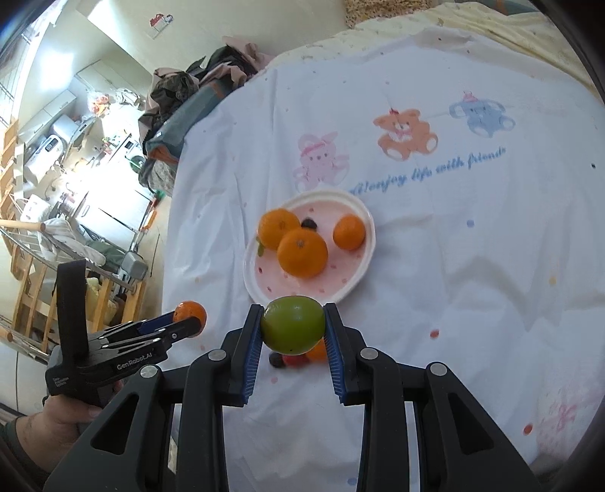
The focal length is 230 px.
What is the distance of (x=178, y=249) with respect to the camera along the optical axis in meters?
0.467

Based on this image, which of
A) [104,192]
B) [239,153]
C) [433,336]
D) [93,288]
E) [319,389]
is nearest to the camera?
[433,336]

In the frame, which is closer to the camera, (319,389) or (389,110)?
(319,389)

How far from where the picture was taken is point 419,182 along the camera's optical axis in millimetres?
276

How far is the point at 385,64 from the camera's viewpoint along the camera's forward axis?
0.443 metres

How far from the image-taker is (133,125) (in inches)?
83.46

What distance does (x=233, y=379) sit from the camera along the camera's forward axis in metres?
0.067

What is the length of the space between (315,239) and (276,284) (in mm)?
89

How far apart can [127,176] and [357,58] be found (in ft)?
8.731

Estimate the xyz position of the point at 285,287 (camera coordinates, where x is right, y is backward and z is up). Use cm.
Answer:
(-1.0, -31.8, -4.9)

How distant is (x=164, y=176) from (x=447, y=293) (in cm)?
95.6

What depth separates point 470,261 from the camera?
0.651ft

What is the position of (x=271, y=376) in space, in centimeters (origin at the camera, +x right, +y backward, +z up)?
(-2.7, -25.9, -15.5)

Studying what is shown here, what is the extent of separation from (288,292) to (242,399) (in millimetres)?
250

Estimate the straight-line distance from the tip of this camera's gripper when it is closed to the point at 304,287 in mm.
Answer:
177

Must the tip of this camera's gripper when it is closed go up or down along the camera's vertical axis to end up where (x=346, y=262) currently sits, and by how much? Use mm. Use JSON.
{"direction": "up", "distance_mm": 23}

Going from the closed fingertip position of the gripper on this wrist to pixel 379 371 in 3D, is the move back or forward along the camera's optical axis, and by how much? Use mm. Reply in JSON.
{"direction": "back", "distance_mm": 66}

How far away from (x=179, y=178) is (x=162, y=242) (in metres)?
1.495

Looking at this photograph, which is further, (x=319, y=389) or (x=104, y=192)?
(x=104, y=192)

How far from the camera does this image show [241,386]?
0.064 m

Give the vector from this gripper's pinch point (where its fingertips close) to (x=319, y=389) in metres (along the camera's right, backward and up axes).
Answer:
(0.027, -0.093, -0.114)

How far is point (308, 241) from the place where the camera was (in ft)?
0.911

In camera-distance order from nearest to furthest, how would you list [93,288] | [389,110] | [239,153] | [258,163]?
[389,110]
[258,163]
[239,153]
[93,288]

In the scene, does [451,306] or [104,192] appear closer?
[451,306]

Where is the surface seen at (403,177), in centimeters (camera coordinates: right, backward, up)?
(15.6, -29.3, 10.4)

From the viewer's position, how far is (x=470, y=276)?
0.194m

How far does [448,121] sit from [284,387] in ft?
1.536
